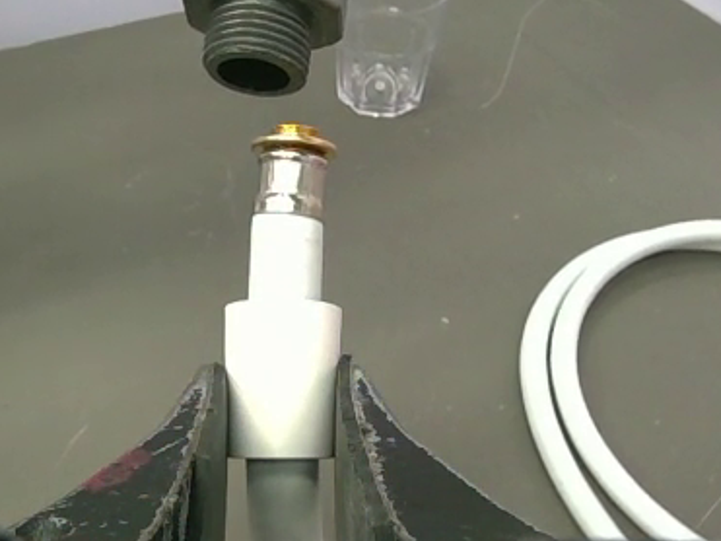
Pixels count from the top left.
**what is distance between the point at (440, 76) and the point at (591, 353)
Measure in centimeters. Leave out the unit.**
28.4

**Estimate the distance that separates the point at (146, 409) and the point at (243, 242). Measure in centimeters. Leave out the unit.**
13.2

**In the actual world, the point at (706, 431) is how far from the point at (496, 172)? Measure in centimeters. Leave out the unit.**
22.2

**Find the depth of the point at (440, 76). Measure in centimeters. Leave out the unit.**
62.2

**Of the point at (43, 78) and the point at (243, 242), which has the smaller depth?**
point at (243, 242)

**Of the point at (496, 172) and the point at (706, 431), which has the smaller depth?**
point at (706, 431)

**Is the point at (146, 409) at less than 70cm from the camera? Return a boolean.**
true

